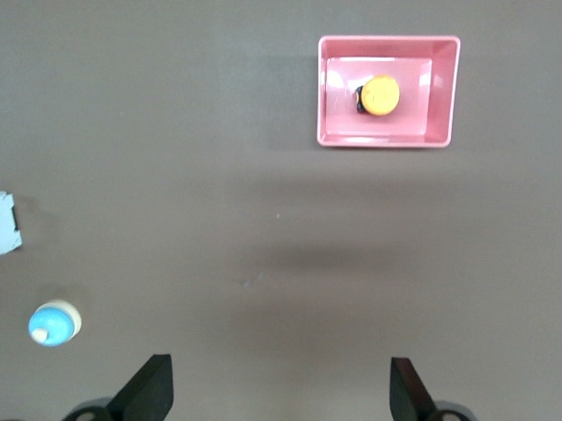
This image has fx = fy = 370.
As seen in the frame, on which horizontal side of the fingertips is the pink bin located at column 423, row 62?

right

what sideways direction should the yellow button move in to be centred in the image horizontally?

left

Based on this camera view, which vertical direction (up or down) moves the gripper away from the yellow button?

down

